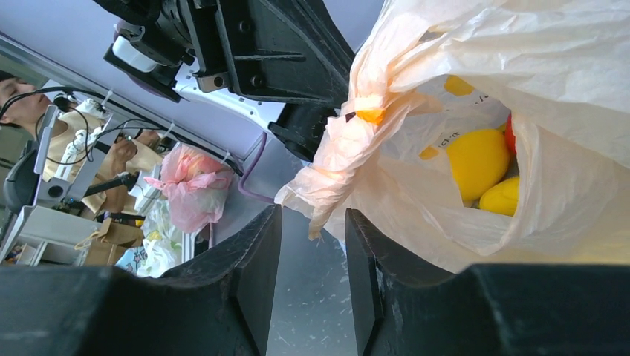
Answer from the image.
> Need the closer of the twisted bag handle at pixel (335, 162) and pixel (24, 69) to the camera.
The twisted bag handle at pixel (335, 162)
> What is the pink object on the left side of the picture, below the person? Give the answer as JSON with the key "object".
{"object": "plastic bag"}
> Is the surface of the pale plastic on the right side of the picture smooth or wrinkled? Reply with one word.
Wrinkled
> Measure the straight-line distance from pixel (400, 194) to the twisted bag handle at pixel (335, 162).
5.1 cm
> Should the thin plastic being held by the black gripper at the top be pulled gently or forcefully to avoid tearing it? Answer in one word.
Gently
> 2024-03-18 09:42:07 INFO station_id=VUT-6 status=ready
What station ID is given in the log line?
The station ID is VUT-6.
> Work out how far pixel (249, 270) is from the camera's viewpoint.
8.5 cm
